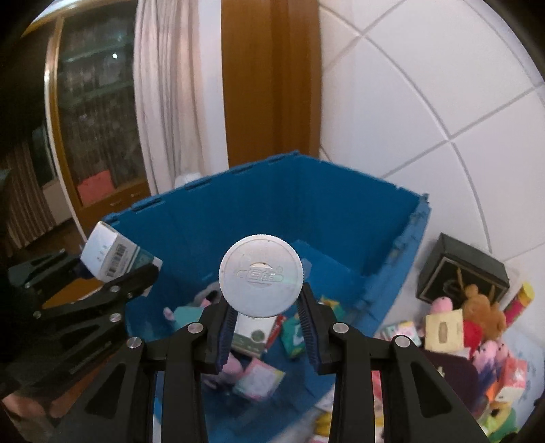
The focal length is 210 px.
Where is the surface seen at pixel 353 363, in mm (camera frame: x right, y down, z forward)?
(29, 44, 57)

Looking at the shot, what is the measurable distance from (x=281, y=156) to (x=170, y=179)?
92.8 centimetres

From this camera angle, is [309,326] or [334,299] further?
[334,299]

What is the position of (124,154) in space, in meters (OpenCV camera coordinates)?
(-1.090, -0.596, 1.232)

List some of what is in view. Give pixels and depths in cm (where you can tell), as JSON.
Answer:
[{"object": "blue container", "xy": [340, 218], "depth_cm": 57.2}, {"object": "white bottle", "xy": [261, 276], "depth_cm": 8.8}, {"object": "dark box", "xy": [460, 269]}]

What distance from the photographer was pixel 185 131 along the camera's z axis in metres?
1.232

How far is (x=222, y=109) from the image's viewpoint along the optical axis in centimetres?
103.1

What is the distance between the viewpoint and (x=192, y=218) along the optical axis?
429 mm

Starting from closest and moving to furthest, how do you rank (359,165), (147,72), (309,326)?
(309,326), (359,165), (147,72)

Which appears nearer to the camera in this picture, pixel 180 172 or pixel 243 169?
pixel 243 169

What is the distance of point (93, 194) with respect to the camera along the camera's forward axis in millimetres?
1072

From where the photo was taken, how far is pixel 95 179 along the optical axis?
3.502 ft

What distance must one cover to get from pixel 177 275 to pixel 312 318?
43.4cm

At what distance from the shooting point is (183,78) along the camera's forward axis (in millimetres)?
1020

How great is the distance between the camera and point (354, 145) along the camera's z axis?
2.026ft

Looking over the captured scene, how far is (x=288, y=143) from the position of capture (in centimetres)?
67.7

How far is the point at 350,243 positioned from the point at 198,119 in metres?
1.289

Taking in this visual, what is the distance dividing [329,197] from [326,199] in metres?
0.013
